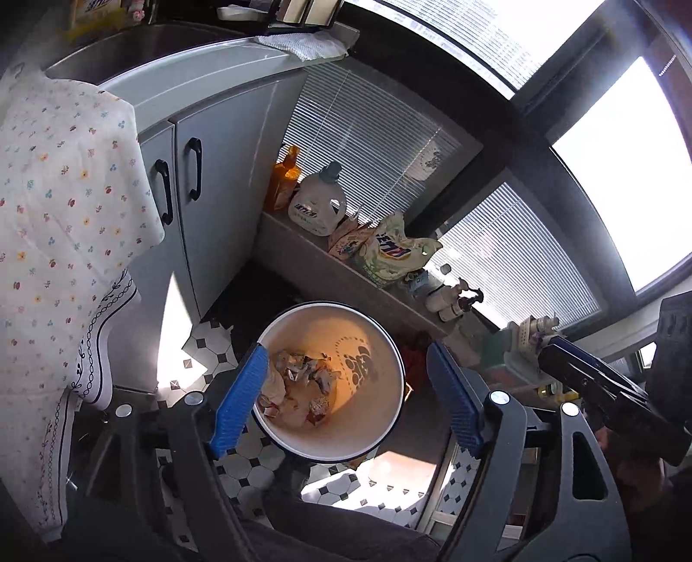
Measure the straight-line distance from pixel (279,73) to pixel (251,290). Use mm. 884mm
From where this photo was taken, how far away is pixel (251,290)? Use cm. 108.2cm
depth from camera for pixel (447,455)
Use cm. 108.9cm
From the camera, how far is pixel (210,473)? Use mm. 46mm
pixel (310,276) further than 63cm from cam yep
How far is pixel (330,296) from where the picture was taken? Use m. 1.052m
